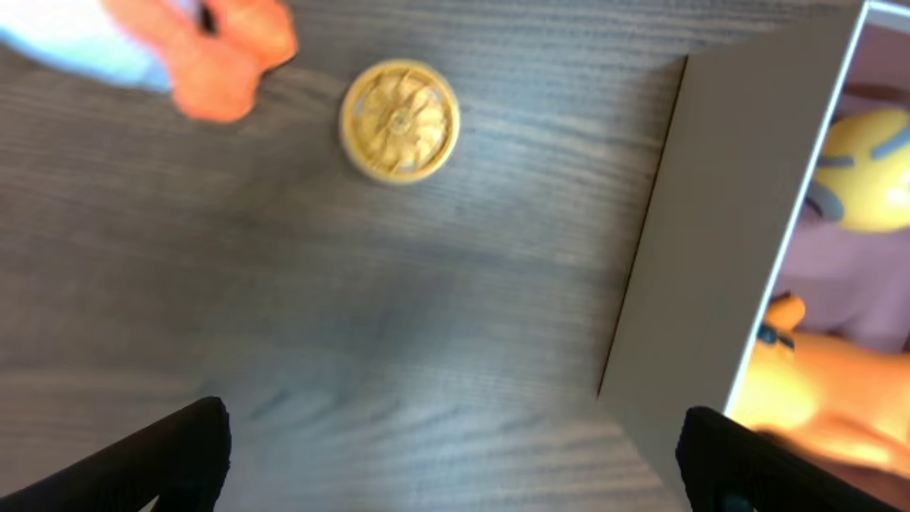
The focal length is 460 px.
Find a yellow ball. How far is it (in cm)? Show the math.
Position in the image: (870, 171)
Edge pixels: (858, 114), (858, 229)
Size in the image = 229 - 114 = 115 px
Real size ~ 5.3 cm
Depth = focal length * real size / size in the image = 460 * 5.3 / 115 = 21.2 cm
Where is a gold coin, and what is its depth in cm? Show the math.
Position in the image: (400, 120)
Edge pixels: (399, 60), (399, 184)
Size in the image = 184 - 60 = 124 px
Real size ~ 5.1 cm
Depth = focal length * real size / size in the image = 460 * 5.1 / 124 = 18.9 cm
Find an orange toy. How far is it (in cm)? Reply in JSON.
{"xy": [839, 406], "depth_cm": 21.2}
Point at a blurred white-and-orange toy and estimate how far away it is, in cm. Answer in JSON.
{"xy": [215, 64], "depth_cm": 16.4}
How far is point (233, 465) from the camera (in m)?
0.252
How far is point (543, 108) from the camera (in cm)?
22.7
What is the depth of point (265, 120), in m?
0.212
